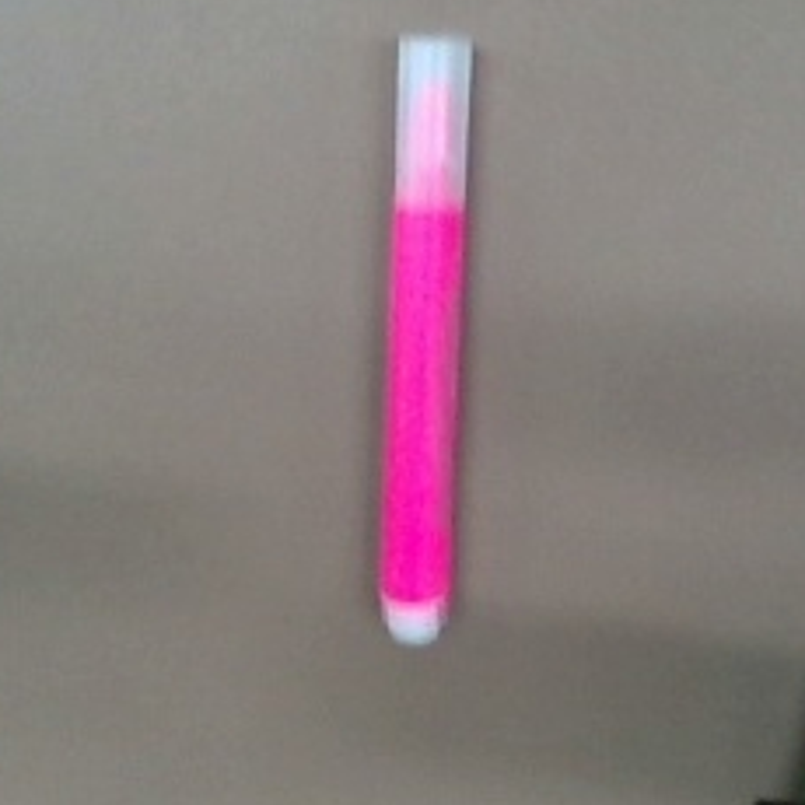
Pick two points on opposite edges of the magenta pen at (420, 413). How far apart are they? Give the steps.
Actual size ≈ 13.6 cm
Edge pixels: (413, 642), (434, 37)
Size in the image = √((434 - 413)² + (642 - 37)²) = 605 px
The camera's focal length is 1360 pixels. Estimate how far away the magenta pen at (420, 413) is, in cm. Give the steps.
Distance = focal length · actual size / size in the image = 1360 · 13.6 / 605 = 30.6 cm
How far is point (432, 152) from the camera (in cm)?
29.0
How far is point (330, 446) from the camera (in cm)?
30.8
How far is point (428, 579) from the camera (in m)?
0.306
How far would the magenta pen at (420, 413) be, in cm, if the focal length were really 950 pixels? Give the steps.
Distance = focal length · actual size / size in the image = 950 · 13.6 / 605 = 21.4 cm
